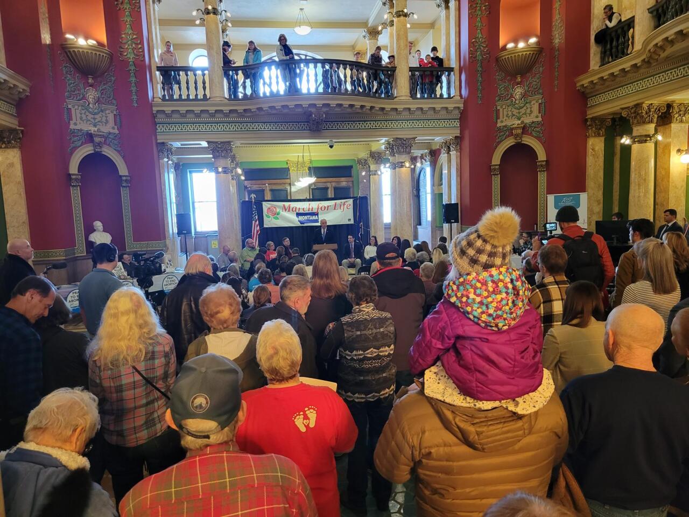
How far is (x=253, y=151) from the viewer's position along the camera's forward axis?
1578cm

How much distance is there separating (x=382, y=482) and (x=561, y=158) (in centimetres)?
981

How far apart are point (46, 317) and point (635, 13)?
10.5m

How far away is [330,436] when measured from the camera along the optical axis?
1845mm

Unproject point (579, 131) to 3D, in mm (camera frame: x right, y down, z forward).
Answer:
(5513, -2967, 10234)

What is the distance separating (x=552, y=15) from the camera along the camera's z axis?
1020cm

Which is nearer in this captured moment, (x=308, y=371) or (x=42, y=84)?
(x=308, y=371)

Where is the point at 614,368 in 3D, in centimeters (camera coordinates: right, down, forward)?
(104, 42, 169)

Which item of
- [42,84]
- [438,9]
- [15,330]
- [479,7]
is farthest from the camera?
[438,9]

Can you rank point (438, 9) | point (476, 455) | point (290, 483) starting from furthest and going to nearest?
point (438, 9), point (476, 455), point (290, 483)

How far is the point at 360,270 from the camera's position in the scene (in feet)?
26.2

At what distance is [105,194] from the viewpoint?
10438 millimetres

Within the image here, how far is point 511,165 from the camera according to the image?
11.6 meters

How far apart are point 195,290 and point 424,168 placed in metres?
14.5

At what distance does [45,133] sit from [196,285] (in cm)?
758

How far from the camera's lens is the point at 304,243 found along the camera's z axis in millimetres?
15016

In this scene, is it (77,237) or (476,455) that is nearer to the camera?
(476,455)

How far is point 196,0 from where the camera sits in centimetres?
1291

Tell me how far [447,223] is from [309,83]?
5015 mm

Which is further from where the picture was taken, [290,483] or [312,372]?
[312,372]

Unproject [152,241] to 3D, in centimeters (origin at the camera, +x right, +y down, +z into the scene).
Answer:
(-461, -41, 1049)

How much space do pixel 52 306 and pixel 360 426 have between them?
81.6 inches

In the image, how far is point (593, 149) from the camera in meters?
10.2
